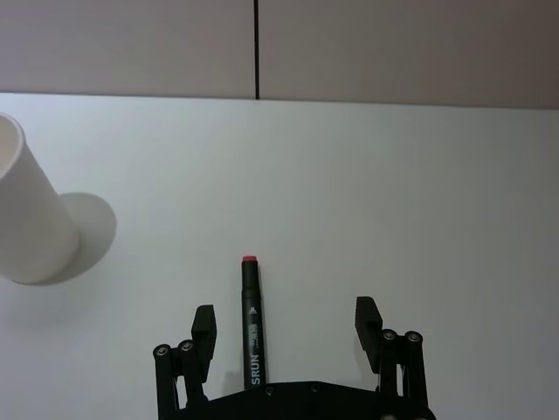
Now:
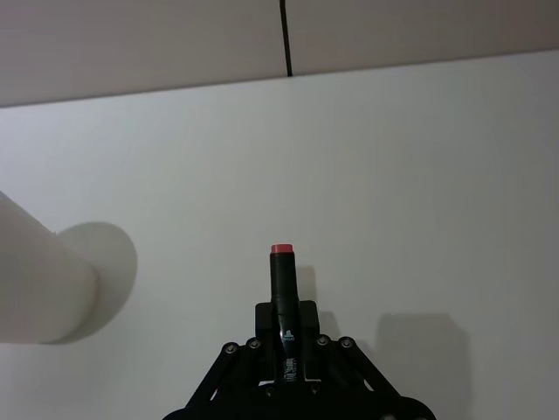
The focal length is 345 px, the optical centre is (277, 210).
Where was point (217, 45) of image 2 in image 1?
[201, 66]
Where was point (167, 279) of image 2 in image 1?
[141, 242]
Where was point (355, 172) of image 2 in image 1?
[301, 175]
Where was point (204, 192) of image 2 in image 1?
[179, 178]
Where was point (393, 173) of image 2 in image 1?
[330, 178]
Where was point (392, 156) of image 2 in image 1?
[330, 166]
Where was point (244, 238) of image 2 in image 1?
[208, 215]
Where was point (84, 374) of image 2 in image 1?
[59, 312]
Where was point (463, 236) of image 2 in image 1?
[377, 227]
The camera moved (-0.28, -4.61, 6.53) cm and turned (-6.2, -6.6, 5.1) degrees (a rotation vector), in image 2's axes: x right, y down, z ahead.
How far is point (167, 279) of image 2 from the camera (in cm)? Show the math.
Same point in image 1: (141, 242)
Lens distortion: small
Corrected for the turn = (141, 242) rotated by (6.2, 6.6, -5.1) degrees = (187, 214)
Parallax in y = 214 − 279 = -65 px
Pixels from centre = 214 − 210 = 4 px
Depth = (focal length × move down − pixels from centre × move ahead) / parallax = (345 × (-4.61) − 4 × 6.53) / (-65) = (-1590.45 − 26.12) / (-65) = -1616.57 / (-65) = 24.9 cm
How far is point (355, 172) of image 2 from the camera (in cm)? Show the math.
Same point in image 1: (301, 175)
Lens distortion: small
Corrected for the turn = (301, 175) rotated by (6.2, 6.6, -5.1) degrees = (337, 132)
Parallax in y = 132 − 172 = -40 px
Pixels from centre = 132 − 210 = -78 px
Depth = (focal length × move down − pixels from centre × move ahead) / parallax = (345 × (-4.61) − (-78) × 6.53) / (-40) = (-1590.45 − (-509.34)) / (-40) = -1081.11 / (-40) = 27.0 cm
